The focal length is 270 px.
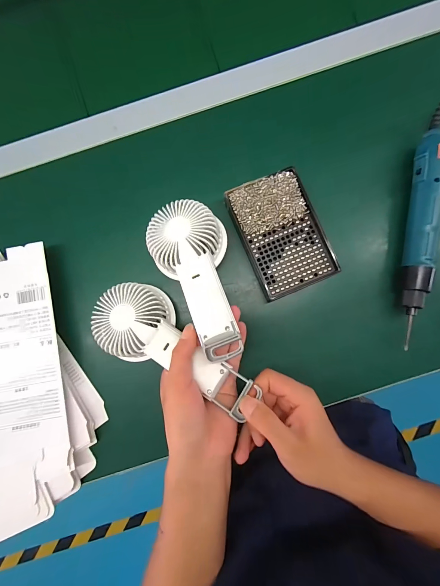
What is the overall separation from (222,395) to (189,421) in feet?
0.16

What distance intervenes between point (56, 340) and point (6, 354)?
0.180 ft

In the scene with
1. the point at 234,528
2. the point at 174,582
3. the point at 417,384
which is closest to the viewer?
the point at 174,582

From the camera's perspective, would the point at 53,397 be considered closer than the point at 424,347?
Yes

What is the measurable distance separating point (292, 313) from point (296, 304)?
0.01 m

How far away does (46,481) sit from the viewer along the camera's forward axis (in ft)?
0.99

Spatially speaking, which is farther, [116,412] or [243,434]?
[116,412]

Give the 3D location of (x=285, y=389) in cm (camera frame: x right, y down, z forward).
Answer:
(6.4, 9.4, 26.3)

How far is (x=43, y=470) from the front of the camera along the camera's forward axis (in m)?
0.30

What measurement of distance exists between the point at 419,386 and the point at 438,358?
1.09m

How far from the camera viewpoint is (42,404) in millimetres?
297

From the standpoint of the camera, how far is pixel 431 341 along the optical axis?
0.33 meters

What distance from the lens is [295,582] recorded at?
247 millimetres

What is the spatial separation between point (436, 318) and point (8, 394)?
51.2 centimetres

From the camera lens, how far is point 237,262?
35.5 cm

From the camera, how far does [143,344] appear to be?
0.28 metres

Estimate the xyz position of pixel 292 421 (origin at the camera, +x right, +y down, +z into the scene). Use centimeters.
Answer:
(6.9, 12.3, 25.7)

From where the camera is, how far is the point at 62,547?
101.2 cm

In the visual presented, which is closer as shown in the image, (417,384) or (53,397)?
(53,397)

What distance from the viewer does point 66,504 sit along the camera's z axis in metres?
1.05

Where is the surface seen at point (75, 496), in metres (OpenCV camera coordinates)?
(-0.575, 0.809, 1.067)

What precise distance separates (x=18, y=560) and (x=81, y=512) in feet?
0.80

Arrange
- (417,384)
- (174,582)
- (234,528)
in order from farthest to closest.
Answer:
1. (417,384)
2. (234,528)
3. (174,582)
